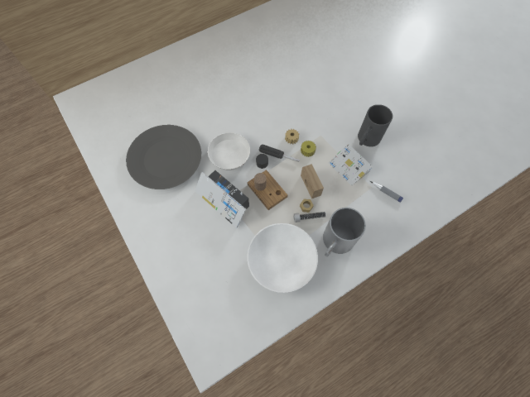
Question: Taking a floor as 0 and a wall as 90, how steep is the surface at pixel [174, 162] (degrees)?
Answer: roughly 0°

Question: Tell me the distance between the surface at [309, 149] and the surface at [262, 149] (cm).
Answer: roughly 13.7cm

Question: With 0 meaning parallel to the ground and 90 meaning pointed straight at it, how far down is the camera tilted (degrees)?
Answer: roughly 66°

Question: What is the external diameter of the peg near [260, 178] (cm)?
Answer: roughly 3.3cm

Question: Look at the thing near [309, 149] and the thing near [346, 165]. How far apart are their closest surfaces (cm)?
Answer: roughly 4.8cm

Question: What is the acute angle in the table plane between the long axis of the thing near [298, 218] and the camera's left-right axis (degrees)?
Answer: roughly 7°

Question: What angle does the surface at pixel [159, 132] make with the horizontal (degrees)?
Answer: roughly 21°

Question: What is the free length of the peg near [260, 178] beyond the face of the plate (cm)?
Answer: roughly 4.5cm

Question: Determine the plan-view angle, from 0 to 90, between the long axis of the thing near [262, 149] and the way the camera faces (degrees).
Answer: roughly 69°

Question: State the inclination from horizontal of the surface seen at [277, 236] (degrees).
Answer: roughly 39°

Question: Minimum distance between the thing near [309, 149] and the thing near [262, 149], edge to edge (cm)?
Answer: roughly 2.4cm

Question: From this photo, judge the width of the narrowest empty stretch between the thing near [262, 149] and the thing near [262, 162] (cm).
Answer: roughly 1.0cm

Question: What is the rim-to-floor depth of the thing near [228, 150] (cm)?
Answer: roughly 2.3cm

